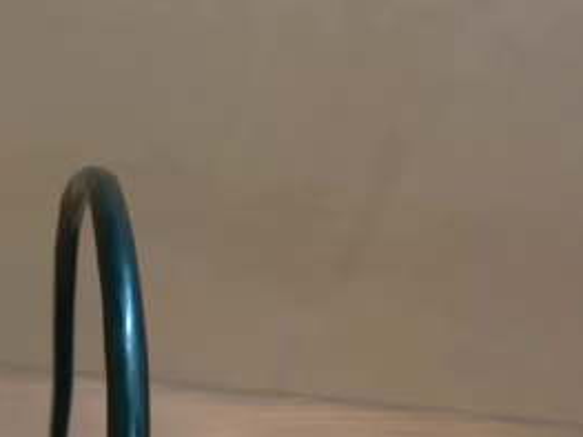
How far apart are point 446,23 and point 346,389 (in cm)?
37.8

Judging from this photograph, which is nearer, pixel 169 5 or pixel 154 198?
pixel 169 5

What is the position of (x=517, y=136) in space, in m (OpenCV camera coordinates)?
(0.167, -0.061, 0.608)

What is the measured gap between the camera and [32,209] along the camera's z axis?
55.6 centimetres

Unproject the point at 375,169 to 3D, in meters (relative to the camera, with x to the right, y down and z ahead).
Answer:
(0.062, -0.037, 0.599)

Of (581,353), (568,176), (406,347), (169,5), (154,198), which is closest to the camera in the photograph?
(169,5)

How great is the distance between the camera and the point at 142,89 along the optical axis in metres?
0.52

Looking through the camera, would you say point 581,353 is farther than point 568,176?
Yes

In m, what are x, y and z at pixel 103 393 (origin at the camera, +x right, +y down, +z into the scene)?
(-0.181, 0.168, 0.666)

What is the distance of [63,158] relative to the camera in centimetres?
53.5

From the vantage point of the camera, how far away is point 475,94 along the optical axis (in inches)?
22.72

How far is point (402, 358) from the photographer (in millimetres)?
741

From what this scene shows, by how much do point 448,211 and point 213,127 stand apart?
0.708ft

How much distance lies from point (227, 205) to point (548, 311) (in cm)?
34.0

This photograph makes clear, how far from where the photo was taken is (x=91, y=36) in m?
0.49

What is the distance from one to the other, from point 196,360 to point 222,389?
0.05 meters

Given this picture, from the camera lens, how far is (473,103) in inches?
22.91

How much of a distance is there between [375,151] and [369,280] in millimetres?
133

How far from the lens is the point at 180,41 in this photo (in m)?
0.50

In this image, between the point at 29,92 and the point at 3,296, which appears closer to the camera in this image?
the point at 29,92

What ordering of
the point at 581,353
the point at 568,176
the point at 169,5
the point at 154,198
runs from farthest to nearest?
1. the point at 581,353
2. the point at 568,176
3. the point at 154,198
4. the point at 169,5

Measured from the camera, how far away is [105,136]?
53.2cm

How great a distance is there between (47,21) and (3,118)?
0.08 metres
